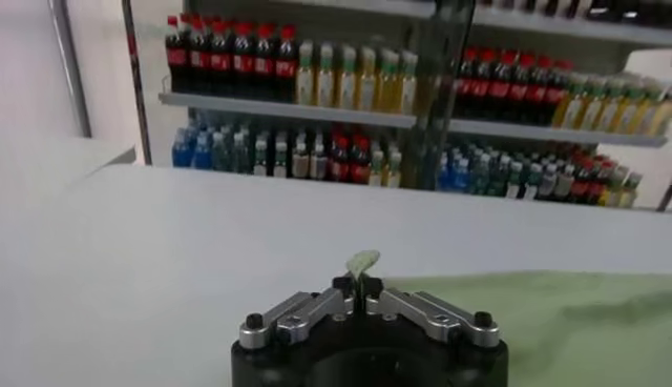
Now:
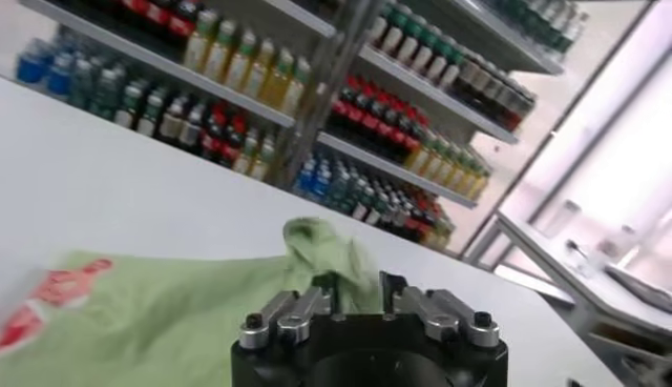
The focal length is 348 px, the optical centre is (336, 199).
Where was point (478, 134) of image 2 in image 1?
[633, 54]
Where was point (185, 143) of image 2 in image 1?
[316, 177]
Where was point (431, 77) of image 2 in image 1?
[562, 9]
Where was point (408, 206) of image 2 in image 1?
[570, 169]
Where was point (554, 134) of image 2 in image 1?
out of view
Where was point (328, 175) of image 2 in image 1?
[465, 163]
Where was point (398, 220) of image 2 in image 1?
[561, 188]
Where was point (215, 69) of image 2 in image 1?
[327, 96]
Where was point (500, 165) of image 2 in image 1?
out of view
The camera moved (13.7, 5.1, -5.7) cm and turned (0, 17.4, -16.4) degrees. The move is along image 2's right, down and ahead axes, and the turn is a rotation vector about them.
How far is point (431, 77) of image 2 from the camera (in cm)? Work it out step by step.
Match in image 1: (562, 9)
Lens distortion: small
With the camera's turn undone = (562, 9) rotated by (0, -17.4, 16.4) degrees = (470, 84)
Parallax in x = 470 - 431 = 39 px
Pixels from centre = 470 - 336 = 134 px
Depth = (focal length × move right - pixels from centre × move ahead) / parallax = (348 × 13.7 - 134 × (-5.7)) / 39 = (4767.6 - (-763.8)) / 39 = 5531.4 / 39 = 141.8 cm
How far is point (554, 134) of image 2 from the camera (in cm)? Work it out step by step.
Match in image 1: out of view, so can't triangulate
Depth ≈ 147.6 cm
